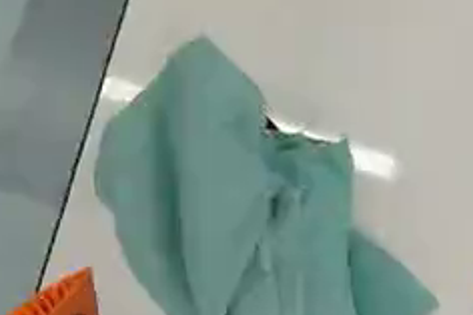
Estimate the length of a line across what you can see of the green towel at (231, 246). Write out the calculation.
Real size ~ 13.8 cm
Edges: (157, 302), (349, 159)
Apparent size = sqrt((349 - 157)**2 + (302 - 159)**2) = 239 px
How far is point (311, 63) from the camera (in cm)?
32.3
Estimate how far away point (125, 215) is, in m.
0.251
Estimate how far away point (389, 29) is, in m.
0.328
